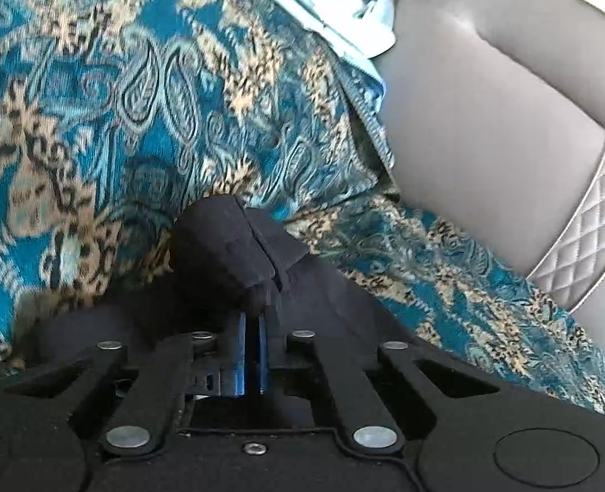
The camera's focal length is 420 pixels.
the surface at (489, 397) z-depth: 7 centimeters
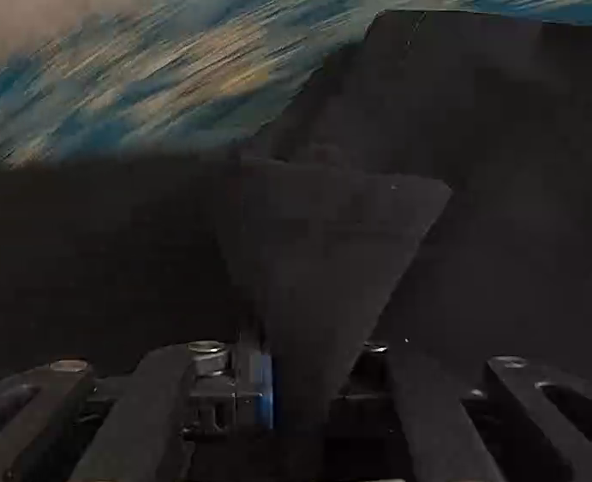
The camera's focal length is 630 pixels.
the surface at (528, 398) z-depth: 8 centimeters
